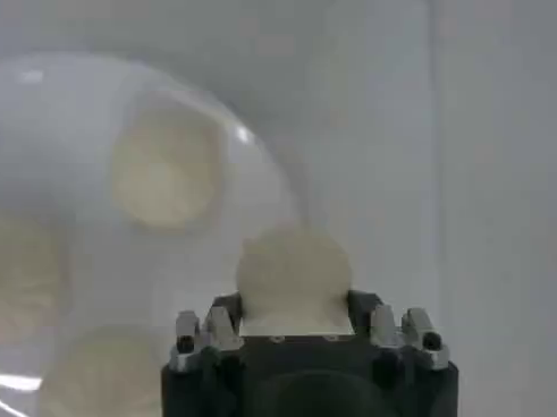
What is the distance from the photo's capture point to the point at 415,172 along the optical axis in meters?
0.350

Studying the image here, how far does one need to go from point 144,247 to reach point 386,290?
207 mm

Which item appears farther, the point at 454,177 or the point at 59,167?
the point at 454,177

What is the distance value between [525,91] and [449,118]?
0.226 ft

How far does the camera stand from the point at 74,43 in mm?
249

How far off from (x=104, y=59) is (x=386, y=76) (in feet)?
0.783

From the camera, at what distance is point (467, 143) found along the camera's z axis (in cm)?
35.1

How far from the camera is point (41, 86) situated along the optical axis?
233mm

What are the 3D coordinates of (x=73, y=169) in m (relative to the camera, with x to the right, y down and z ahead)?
(-0.134, -0.025, 0.241)

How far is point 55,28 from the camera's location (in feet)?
0.810

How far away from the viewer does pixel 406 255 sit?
34.0 centimetres

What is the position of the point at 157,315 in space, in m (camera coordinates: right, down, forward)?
(-0.084, 0.074, 0.254)

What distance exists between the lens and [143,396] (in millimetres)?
243

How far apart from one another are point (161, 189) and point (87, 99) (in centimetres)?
7.5

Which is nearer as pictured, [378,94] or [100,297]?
[100,297]

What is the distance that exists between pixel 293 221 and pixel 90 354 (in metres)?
0.168

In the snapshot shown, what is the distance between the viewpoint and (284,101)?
304 millimetres

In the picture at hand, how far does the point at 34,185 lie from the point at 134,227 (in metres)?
0.066

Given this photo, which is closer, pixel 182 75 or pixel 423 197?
pixel 182 75

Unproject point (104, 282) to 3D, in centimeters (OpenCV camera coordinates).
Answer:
(-11.5, 4.9, 24.4)

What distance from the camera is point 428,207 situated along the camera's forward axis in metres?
0.353
